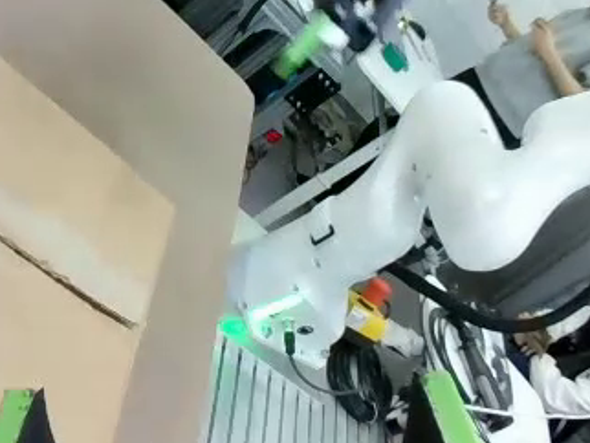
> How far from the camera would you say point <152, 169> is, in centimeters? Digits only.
65.2
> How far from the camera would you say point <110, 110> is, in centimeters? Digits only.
63.3
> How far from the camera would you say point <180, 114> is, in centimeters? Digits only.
74.7
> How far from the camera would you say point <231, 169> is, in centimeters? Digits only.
78.9
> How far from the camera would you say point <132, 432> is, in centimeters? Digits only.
47.8
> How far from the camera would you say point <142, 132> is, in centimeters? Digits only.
66.3
